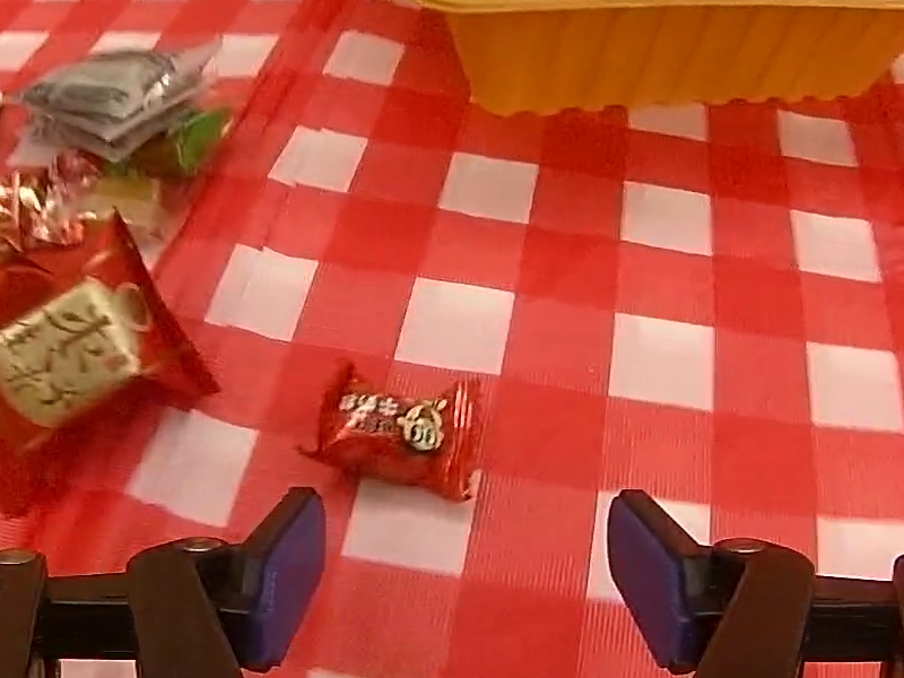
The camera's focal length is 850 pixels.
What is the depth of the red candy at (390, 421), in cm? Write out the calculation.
Actual span: about 3.7 cm
Endpoints: (322, 404), (479, 445)
Span in pixels = sqrt((479 - 322)^2 + (445 - 404)^2) = 162 px
Distance = focal length * actual span / span in pixels = 850 * 3.7 / 162 = 19.4 cm
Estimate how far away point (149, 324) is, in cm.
19.7
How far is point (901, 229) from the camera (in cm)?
26.0
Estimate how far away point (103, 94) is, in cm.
23.8
